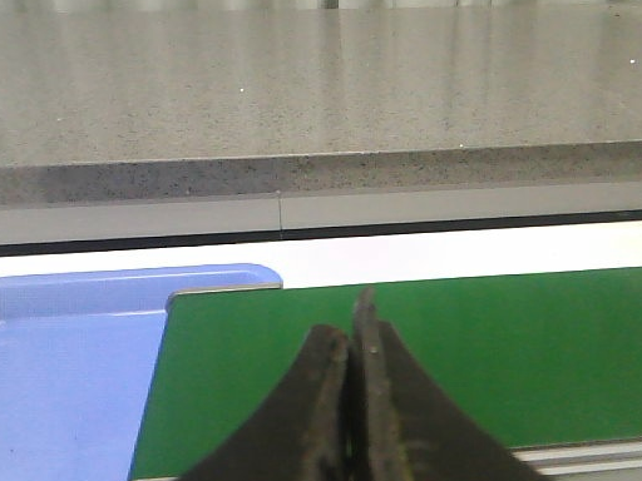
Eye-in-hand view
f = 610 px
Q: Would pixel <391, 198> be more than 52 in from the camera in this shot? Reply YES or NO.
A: NO.
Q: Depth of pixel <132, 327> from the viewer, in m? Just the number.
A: 0.507
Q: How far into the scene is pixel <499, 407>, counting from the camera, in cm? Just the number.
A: 34.1
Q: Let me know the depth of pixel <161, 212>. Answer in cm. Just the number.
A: 59.7
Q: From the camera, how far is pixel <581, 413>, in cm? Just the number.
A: 33.4
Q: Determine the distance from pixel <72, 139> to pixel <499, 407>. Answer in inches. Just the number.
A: 18.5
